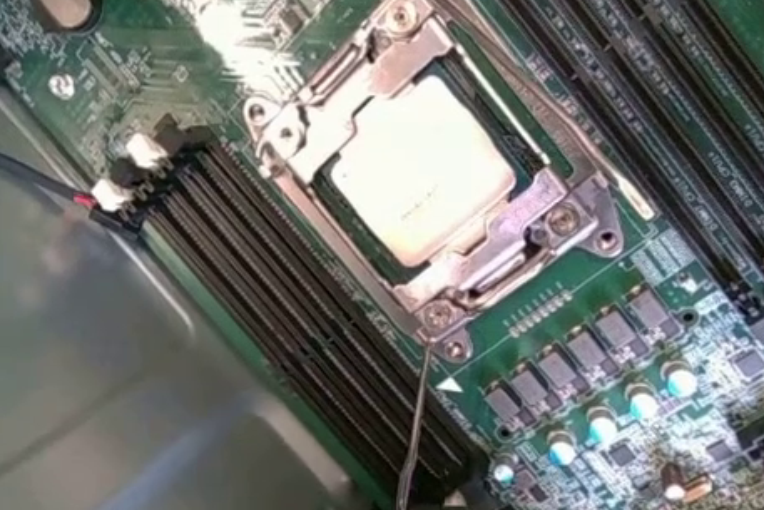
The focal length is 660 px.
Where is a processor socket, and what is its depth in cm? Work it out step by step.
Position in the image: (445, 178)
Edge pixels: (331, 249), (529, 77)
Span in the image = √((529 - 331)² + (249 - 77)²) = 262 px
True span ≈ 7.7 cm
Distance from the camera = focal length × true span / span in the image = 660 × 7.7 / 262 = 19.4 cm
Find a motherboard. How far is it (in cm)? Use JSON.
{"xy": [601, 178], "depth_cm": 17.6}
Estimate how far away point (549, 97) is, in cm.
17.7
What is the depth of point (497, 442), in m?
0.221
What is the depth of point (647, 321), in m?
0.186
